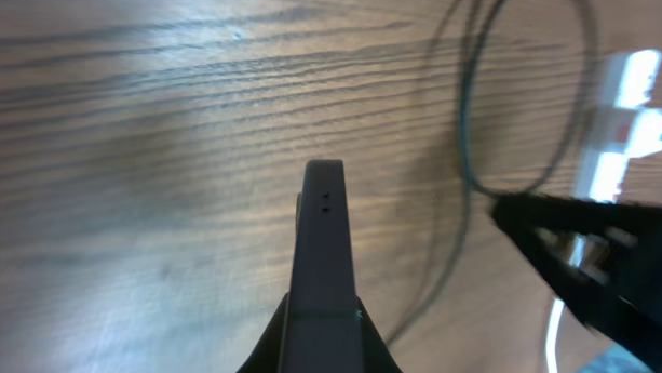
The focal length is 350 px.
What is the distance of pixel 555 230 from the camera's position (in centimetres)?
19.3

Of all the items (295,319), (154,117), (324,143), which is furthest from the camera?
(324,143)

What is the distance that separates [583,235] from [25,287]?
0.285 metres

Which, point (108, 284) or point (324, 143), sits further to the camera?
point (324, 143)

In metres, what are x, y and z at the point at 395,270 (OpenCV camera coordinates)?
(0.057, 0.074, 0.308)

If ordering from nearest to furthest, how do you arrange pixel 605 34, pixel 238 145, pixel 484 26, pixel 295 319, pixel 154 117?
pixel 295 319
pixel 154 117
pixel 238 145
pixel 484 26
pixel 605 34

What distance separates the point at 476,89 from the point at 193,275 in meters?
0.257

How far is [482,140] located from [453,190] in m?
0.052

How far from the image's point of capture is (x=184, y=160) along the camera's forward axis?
7.53 inches

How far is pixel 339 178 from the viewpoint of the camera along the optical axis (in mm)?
113

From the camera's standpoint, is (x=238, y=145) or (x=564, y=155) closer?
(x=238, y=145)

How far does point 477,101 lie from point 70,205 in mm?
292

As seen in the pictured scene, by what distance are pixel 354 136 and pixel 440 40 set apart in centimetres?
9.6

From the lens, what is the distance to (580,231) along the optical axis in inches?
7.19

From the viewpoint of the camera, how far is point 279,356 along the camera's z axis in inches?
2.44

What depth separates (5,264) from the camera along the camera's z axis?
0.540 feet

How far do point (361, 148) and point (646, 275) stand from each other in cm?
16.6

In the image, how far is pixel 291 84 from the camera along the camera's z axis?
20.9 cm

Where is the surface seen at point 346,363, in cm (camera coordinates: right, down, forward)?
(0.3, 3.2, 6.2)

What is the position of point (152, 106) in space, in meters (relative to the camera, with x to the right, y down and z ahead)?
(-0.090, -0.040, 0.176)

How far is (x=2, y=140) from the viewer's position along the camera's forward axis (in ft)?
0.495

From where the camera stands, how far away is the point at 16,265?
0.547 feet
